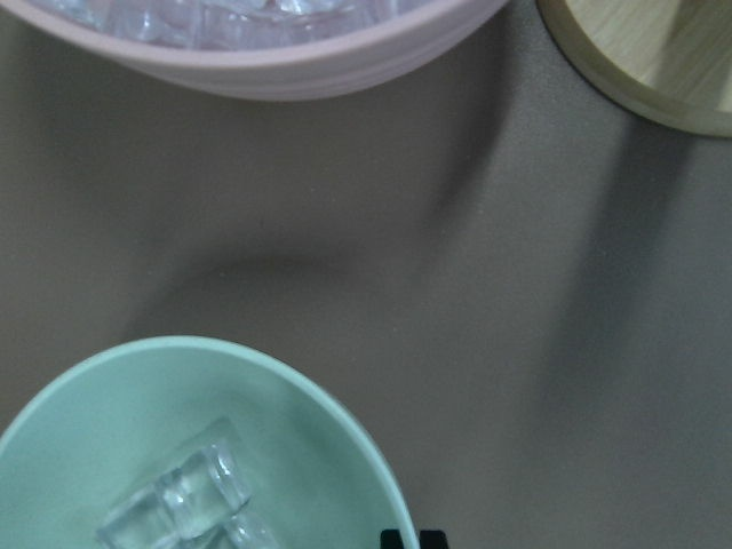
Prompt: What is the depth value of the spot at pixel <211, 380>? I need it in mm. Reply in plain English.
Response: About 185 mm.

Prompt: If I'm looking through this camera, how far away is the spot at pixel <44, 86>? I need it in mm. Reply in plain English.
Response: About 218 mm from the camera.

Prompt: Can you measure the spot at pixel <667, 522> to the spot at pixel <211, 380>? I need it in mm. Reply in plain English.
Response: Roughly 172 mm.

